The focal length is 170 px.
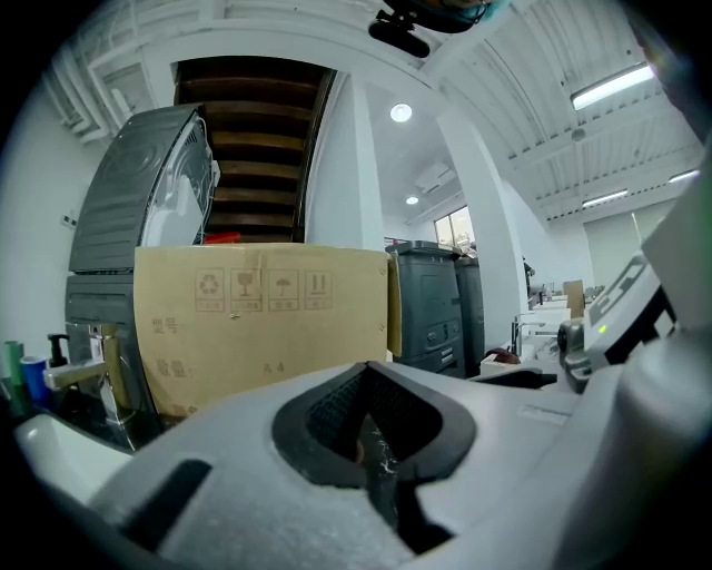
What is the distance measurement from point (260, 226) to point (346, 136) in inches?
55.24

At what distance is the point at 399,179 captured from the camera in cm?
475.8

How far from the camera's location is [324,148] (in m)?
1.261

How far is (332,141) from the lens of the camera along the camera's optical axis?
3.413ft

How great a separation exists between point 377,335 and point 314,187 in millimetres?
1783

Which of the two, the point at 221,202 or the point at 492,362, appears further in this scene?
the point at 221,202

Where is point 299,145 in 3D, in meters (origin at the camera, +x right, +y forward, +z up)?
(-0.552, 1.202, 1.220)

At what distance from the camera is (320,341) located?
11.61 inches

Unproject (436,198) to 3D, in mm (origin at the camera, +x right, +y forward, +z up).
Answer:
(2738, 5476, 3046)

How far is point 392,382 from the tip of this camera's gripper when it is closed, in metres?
0.034

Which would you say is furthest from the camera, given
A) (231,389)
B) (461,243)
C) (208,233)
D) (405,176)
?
(461,243)

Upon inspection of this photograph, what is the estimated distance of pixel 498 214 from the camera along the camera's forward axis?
819 mm

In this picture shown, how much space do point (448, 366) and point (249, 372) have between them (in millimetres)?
940

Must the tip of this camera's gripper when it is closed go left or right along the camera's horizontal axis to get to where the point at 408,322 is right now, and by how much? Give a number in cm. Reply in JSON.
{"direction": "right", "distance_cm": 22.1}

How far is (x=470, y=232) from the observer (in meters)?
4.904

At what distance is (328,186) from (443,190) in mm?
5675

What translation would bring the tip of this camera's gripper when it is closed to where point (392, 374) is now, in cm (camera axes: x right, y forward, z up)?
(0.9, -2.5, 0.2)

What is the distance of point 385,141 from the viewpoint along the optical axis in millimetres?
3402

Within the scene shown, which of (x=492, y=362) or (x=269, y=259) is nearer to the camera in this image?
(x=269, y=259)

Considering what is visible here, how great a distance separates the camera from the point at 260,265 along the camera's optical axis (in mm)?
248

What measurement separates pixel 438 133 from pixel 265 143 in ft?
13.399

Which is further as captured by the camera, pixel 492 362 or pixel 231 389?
pixel 492 362

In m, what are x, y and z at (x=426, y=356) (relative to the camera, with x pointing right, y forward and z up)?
(0.319, 0.755, -0.369)

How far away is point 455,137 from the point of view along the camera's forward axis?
986 millimetres

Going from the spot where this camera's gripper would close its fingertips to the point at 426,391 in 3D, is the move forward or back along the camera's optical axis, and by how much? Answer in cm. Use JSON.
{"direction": "back", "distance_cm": 4.7}

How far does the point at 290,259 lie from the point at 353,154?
69.9 cm

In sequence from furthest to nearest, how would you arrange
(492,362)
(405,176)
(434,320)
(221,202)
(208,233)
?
1. (405,176)
2. (208,233)
3. (221,202)
4. (434,320)
5. (492,362)
